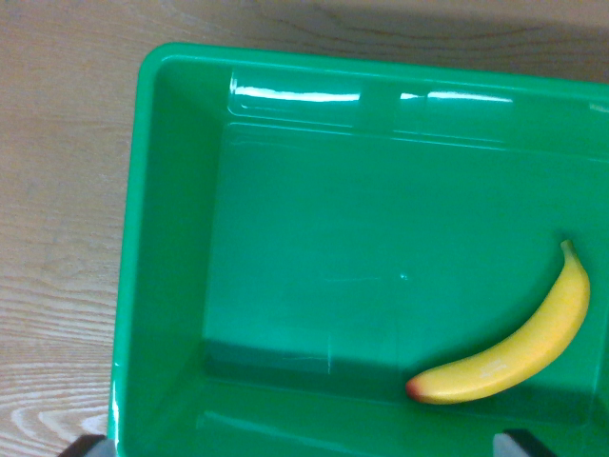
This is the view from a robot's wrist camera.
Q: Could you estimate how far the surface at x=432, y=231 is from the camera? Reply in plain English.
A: The surface at x=432, y=231 appears at a camera distance of 50cm.
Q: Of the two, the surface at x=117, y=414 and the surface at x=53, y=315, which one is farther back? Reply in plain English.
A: Between the surface at x=117, y=414 and the surface at x=53, y=315, the object deeper in the scene is the surface at x=53, y=315.
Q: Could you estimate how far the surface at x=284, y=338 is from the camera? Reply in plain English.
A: The estimated depth of the surface at x=284, y=338 from the camera is 51cm.
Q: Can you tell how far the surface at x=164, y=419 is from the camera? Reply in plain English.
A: The estimated depth of the surface at x=164, y=419 from the camera is 44cm.
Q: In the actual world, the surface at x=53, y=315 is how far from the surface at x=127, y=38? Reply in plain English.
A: A string stretched from the surface at x=53, y=315 to the surface at x=127, y=38 would measure 25cm.
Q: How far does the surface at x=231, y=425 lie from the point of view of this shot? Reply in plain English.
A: From where the picture was taken, the surface at x=231, y=425 is about 45cm away.
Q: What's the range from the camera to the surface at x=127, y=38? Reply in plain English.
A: The surface at x=127, y=38 sits 50cm from the camera.
